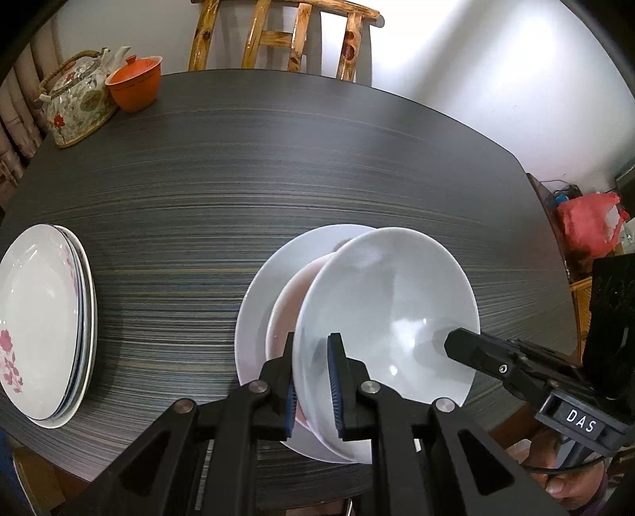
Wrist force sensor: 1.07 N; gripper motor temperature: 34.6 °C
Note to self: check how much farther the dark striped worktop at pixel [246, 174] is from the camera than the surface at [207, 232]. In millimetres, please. That's about 29 mm.
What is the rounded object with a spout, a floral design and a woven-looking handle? It is a teapot.
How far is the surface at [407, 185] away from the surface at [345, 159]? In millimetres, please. Looks like 83 mm.
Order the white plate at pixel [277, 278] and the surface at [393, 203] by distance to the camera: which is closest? It looks like the white plate at pixel [277, 278] is nearer.
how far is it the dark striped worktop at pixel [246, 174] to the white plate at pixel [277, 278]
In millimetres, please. It comes to 141 mm.
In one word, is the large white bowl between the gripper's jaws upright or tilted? Tilted
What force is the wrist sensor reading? The wrist force sensor is reading 1.07 N.
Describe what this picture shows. A gripper reaches over a dark striped table towards a white bowl resting on other dishes, with more tableware and a wooden chair nearby.
